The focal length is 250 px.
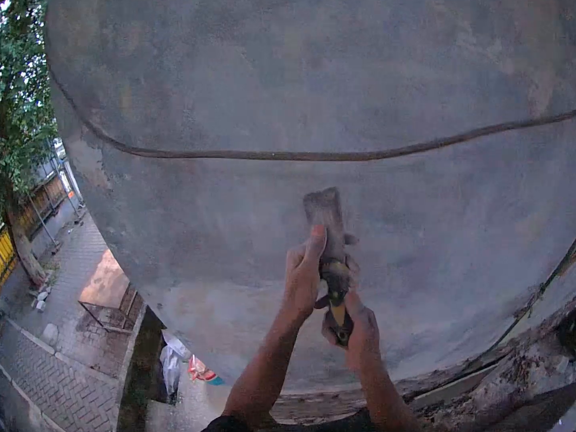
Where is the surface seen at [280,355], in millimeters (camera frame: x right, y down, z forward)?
(-13, 187, 292)

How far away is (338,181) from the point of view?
0.298 m

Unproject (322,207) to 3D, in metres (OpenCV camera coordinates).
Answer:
(0.041, -0.010, 0.287)

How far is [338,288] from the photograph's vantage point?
0.904 feet

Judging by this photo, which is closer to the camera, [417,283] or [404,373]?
[417,283]

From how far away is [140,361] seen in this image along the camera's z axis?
1.859 m

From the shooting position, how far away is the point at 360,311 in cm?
25.9

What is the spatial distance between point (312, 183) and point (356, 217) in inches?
3.48

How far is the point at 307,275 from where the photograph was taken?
0.282 metres

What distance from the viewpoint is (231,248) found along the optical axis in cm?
36.6

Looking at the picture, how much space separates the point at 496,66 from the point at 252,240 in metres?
0.430

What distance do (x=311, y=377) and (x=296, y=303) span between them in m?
0.809

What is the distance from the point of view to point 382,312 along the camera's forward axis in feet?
1.562

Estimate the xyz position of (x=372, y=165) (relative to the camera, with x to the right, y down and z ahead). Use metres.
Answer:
(0.104, -0.062, 0.288)

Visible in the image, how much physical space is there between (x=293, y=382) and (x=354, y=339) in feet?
2.792

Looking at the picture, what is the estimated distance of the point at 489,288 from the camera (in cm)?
48.7

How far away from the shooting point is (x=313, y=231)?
0.966 ft

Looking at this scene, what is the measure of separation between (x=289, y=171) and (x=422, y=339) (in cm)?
73.2

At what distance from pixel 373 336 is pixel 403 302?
25.8cm
